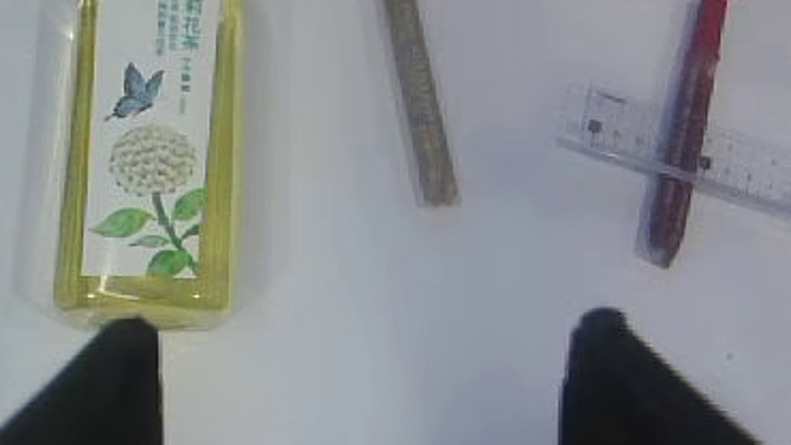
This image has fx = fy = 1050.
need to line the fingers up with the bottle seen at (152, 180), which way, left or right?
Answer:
left
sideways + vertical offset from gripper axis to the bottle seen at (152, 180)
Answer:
6.8 centimeters to the left, 7.5 centimeters down
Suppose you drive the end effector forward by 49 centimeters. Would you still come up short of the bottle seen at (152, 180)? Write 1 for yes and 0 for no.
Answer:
0
